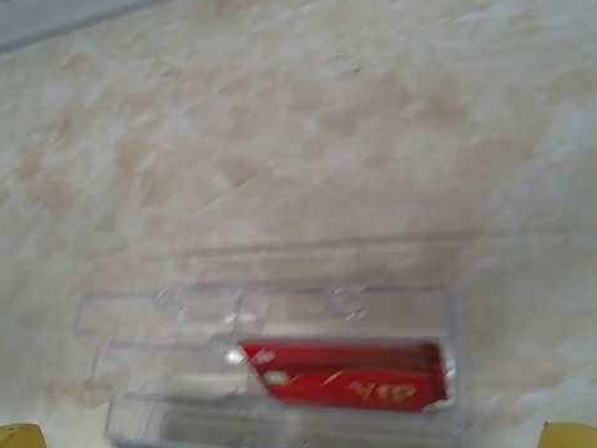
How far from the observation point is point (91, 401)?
35.5cm

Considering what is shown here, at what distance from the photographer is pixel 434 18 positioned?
0.415 metres

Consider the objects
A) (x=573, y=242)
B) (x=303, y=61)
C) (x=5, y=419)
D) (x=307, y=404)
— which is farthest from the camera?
(x=303, y=61)

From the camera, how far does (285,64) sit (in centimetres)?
45.1

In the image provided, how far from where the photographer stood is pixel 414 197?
0.344 metres

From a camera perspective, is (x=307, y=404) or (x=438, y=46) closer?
(x=307, y=404)

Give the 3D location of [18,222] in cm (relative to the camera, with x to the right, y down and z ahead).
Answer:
(-27.5, -0.1, 48.0)

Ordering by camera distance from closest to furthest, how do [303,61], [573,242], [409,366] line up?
[409,366], [573,242], [303,61]

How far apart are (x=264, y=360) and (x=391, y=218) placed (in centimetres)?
15.1

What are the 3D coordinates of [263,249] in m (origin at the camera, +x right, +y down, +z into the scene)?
(-0.026, 0.019, 0.366)

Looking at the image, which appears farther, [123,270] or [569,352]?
[123,270]

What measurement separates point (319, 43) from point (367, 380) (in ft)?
1.055

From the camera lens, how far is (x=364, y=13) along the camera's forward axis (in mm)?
447

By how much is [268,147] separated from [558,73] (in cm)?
21.7

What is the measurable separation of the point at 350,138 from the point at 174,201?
0.155 meters

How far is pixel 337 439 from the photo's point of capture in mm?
283

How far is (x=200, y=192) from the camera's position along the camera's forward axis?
1.361 ft

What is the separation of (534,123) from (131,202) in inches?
12.76

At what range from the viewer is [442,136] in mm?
359

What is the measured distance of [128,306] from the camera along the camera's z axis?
0.385 m

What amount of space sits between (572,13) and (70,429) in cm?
47.5

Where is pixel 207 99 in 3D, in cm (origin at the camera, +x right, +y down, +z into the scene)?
(-8.4, -11.5, 46.6)

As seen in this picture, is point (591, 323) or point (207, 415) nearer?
point (591, 323)
